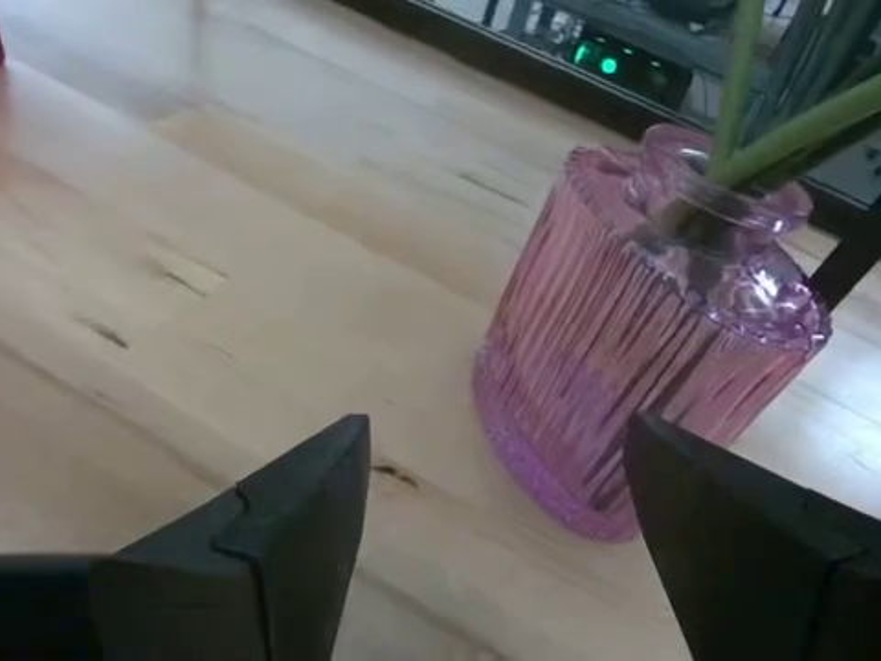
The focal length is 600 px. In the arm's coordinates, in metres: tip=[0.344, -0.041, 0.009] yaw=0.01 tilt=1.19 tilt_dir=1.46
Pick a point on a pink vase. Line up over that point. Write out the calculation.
Pink vase: pixel (643, 331)
Going straight down, the gripper lands at: (445, 524)
Offset right in the picture ~ 0.022 m
Offset up in the picture ~ 0.015 m
Picture right, in the arm's axes = (cos(yaw), sin(yaw)) = (cos(0.01), sin(0.01)) = (1.000, 0.010)
Picture up, in the arm's axes = (-sin(yaw), cos(yaw)) = (-0.010, 1.000)
Move = offset right * picture right + offset up * picture up = 0.022 * (1.000, 0.010) + 0.015 * (-0.010, 1.000) = (0.022, 0.015) m
New position = tip + move = (0.344, -0.041) + (0.022, 0.015) = (0.366, -0.026) m
Distance to move = sqrt(0.022**2 + 0.015**2) = 0.027 m
Lined up to begin with (within 0.02 m)? 0.027 >= 0.02, so no
